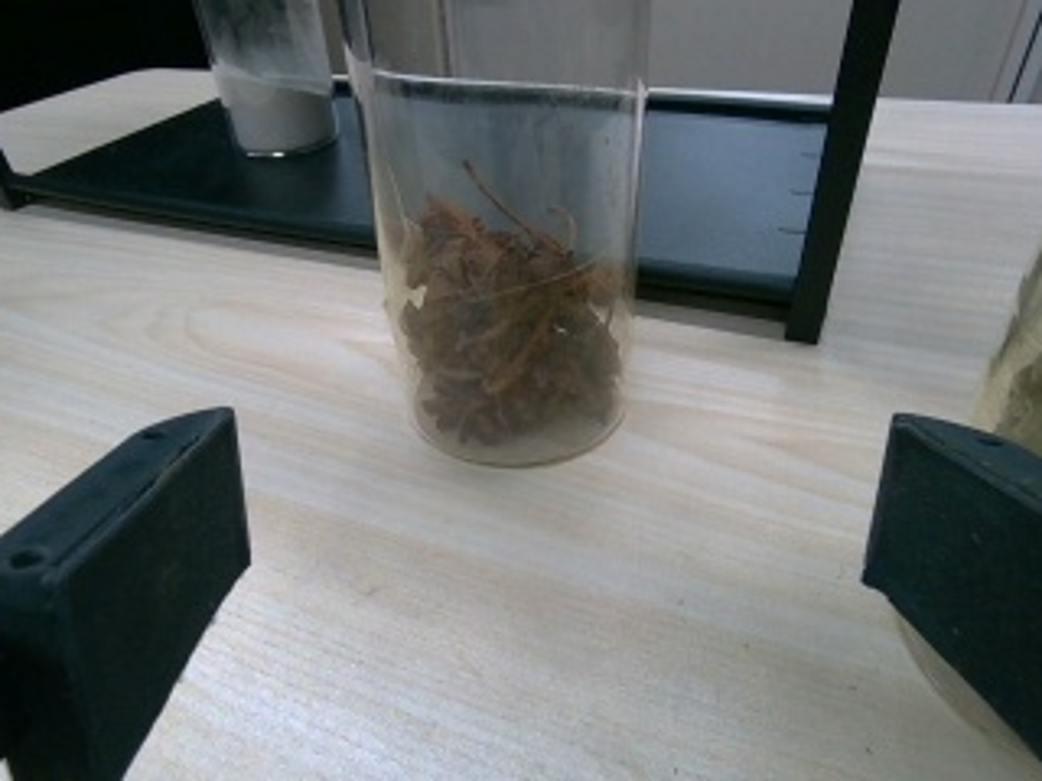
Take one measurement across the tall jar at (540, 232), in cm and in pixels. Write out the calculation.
Actual size ≈ 6.0 cm
Opposite edges: (379, 232), (633, 232)
Size in the image = 633 - 379 = 254 px
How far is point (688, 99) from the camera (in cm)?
39.3
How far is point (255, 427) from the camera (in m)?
0.21
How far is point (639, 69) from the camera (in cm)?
15.0
